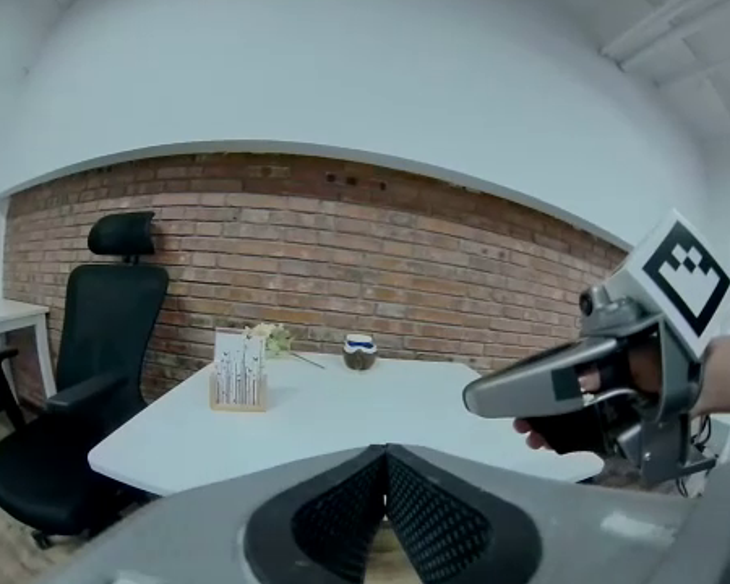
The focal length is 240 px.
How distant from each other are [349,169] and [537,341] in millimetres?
1098

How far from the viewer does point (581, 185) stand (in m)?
0.82

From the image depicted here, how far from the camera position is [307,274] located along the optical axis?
891mm

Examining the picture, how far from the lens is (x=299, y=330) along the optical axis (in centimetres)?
89.2

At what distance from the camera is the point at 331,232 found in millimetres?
894

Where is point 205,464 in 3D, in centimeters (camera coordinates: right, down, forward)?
(-21.3, 21.4, 24.2)

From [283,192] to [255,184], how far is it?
0.375 ft

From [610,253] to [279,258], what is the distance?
5.458ft

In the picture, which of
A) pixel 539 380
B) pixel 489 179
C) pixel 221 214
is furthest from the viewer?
pixel 221 214

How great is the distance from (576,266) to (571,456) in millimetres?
1069

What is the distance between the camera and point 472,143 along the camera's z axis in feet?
2.58

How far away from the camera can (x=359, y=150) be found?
2.494ft

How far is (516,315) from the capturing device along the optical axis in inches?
37.36

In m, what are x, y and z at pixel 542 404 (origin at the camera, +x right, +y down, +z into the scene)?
(0.096, 0.059, 0.103)

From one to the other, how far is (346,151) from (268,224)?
1.226 ft

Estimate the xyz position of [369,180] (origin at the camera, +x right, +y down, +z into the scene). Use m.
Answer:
(0.011, -0.419, 0.898)

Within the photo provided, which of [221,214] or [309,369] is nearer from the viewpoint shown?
[309,369]

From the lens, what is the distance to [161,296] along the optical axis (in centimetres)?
71.8

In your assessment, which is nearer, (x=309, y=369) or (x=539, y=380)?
(x=539, y=380)

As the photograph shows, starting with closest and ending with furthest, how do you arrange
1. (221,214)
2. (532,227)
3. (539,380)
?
1. (539,380)
2. (221,214)
3. (532,227)

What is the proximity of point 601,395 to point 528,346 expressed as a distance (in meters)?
1.07

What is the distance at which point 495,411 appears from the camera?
0.386 ft

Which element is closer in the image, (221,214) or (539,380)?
(539,380)
